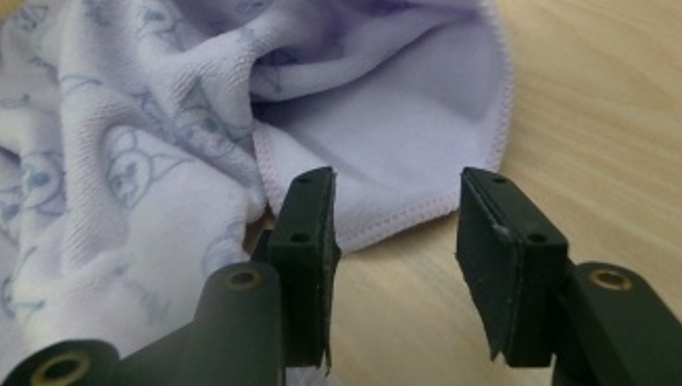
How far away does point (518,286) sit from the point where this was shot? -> 2.9 inches
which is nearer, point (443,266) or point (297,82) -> point (443,266)
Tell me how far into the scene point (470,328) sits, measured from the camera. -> 5.0 inches
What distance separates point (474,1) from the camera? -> 6.3 inches
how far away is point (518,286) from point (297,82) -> 5.1 inches
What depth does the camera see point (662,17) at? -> 6.5 inches
